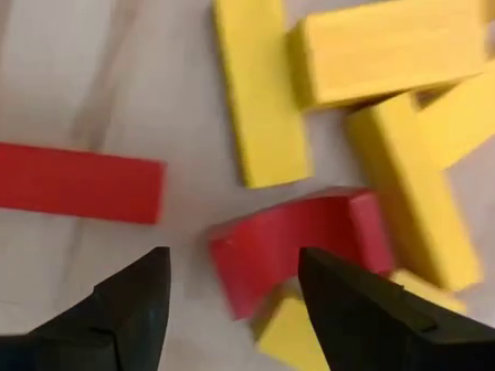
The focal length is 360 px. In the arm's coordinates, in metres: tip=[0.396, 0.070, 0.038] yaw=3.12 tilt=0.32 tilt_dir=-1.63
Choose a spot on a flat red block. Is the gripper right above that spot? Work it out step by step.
Flat red block: pixel (58, 181)
Going straight down, the gripper lands at: (232, 253)
Error right in the image: about -0.064 m
Error up in the image: about 0.024 m
Image right, in the arm's axes = (cos(yaw), sin(yaw)) = (cos(3.12), sin(3.12)) = (-1.000, 0.022)
Image up, in the arm's axes = (-sin(yaw), cos(yaw)) = (-0.022, -1.000)
Move = error right * image right + error up * image up = -0.064 * (-1.000, 0.022) + 0.024 * (-0.022, -1.000) = (0.063, -0.025) m
Goal = tip + move = (0.396, 0.070) + (0.063, -0.025) = (0.459, 0.045) m
Distance to move = sqrt(0.063^2 + (-0.025)^2) = 0.068 m
Lined up (within 0.02 m)? 0.068 >= 0.02, so no
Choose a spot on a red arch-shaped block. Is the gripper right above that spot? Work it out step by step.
Red arch-shaped block: pixel (274, 243)
Going straight down, the gripper lands at: (232, 253)
Error right in the image: about 0.017 m
Error up in the image: about 0.001 m
Image right, in the arm's axes = (cos(yaw), sin(yaw)) = (cos(3.12), sin(3.12)) = (-1.000, 0.022)
Image up, in the arm's axes = (-sin(yaw), cos(yaw)) = (-0.022, -1.000)
Move = error right * image right + error up * image up = 0.017 * (-1.000, 0.022) + 0.001 * (-0.022, -1.000) = (-0.017, -0.001) m
Goal = tip + move = (0.396, 0.070) + (-0.017, -0.001) = (0.379, 0.069) m
Distance to move = sqrt((-0.017)^2 + (-0.001)^2) = 0.017 m
Lined up (within 0.02 m)? 0.017 < 0.02, so yes
